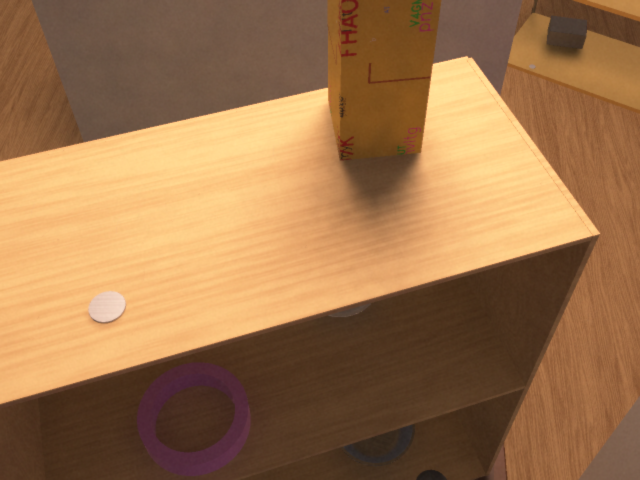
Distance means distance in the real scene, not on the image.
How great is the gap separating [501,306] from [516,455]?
1.018 metres

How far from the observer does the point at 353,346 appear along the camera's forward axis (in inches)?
28.35

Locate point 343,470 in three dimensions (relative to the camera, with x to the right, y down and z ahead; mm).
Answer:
(28, 277, 875)

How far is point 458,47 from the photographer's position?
1.043m

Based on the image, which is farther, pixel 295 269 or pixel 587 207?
pixel 587 207

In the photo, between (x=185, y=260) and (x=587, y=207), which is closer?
(x=185, y=260)

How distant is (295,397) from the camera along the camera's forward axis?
2.254ft

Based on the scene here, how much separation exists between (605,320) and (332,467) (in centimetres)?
115.9

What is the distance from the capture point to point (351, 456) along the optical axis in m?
0.853

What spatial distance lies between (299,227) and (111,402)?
0.967 feet

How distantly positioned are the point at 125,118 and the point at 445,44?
0.531 m

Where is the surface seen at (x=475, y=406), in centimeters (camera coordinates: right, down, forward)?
(18.0, 19.3, 84.4)

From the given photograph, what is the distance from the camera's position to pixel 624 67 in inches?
93.92

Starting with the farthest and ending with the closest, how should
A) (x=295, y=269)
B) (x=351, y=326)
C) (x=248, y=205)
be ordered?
(x=351, y=326)
(x=248, y=205)
(x=295, y=269)

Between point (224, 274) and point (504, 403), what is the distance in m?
0.392

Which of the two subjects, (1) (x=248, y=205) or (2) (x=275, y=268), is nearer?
(2) (x=275, y=268)

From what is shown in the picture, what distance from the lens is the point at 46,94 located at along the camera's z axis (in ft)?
7.749

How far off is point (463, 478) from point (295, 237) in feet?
1.612

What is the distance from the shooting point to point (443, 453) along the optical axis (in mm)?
887

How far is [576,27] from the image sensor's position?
2434mm

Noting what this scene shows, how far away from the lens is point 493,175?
549 mm

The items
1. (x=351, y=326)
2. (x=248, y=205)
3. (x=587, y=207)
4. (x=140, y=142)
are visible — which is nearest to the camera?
(x=248, y=205)

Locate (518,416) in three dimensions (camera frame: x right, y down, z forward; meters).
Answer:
(0.450, 0.400, 1.651)
